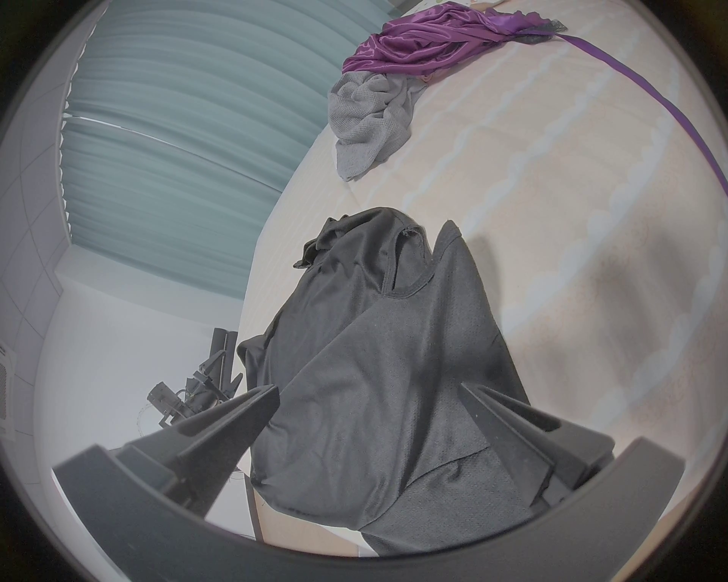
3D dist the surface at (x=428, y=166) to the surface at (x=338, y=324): 21 cm.
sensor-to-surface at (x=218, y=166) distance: 113 cm.
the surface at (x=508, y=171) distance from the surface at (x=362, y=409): 24 cm.
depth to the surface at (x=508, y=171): 12 cm.
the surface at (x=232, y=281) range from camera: 212 cm.
